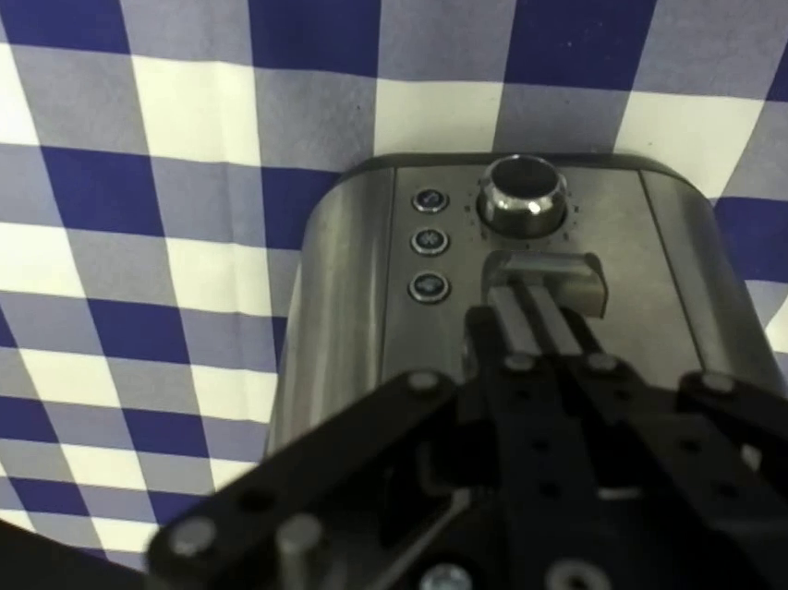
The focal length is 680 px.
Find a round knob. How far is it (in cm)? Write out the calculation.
Pixel: (521, 185)
Endpoints: (478, 197), (566, 197)
Span in the image = 566 - 478 = 88 px
True span ≈ 2.6 cm
Distance from the camera = focal length × true span / span in the image = 680 × 2.6 / 88 = 20.1 cm
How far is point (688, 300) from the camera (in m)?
0.184
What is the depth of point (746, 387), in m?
0.122
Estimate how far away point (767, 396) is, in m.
0.121
